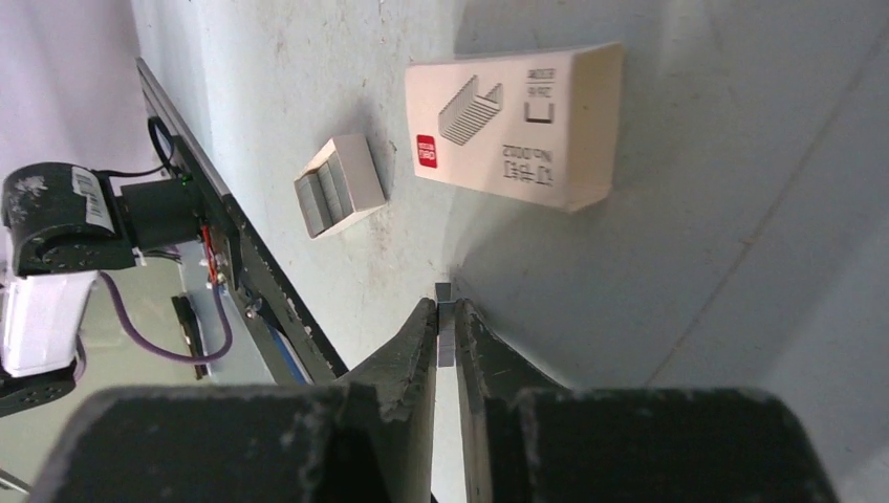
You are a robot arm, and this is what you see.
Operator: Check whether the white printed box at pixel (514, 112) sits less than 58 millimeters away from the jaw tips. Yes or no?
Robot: No
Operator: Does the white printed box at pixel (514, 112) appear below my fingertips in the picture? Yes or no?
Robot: No
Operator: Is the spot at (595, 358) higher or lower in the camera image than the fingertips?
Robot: Lower
